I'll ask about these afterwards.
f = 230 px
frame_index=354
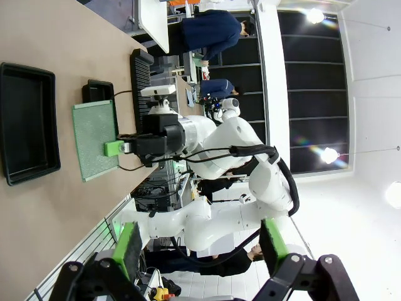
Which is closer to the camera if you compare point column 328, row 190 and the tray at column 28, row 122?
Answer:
The tray at column 28, row 122
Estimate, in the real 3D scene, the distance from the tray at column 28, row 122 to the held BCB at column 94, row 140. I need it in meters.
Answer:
0.15 m
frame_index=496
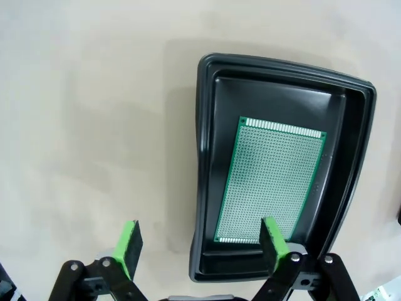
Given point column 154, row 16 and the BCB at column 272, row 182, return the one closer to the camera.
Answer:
Point column 154, row 16
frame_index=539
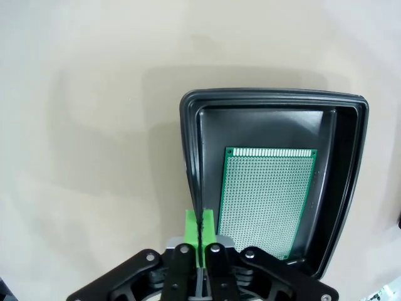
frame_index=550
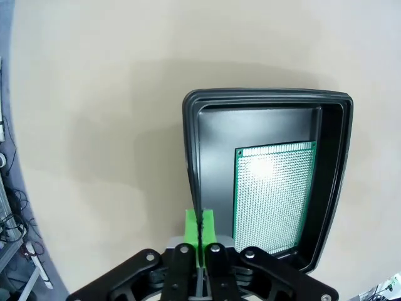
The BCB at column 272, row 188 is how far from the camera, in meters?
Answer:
0.17 m
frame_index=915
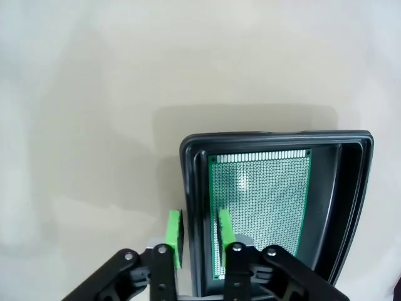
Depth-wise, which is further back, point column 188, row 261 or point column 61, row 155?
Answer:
Point column 188, row 261
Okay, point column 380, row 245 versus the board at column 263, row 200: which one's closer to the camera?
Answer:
The board at column 263, row 200
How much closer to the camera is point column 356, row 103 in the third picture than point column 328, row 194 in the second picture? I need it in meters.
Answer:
0.06 m
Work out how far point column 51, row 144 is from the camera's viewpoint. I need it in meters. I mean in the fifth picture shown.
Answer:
0.15 m
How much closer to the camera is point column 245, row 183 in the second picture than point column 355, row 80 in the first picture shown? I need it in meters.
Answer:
4.15 m
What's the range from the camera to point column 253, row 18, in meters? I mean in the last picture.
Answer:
0.13 m
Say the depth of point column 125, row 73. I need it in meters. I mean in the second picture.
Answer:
0.15 m
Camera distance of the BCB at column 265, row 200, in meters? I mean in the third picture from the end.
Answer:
0.17 m
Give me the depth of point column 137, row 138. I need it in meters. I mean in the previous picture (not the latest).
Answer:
0.17 m
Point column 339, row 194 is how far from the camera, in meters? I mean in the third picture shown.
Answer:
0.16 m
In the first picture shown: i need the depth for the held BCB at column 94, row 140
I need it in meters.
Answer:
0.33 m
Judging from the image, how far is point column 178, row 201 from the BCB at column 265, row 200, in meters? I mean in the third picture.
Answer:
0.07 m
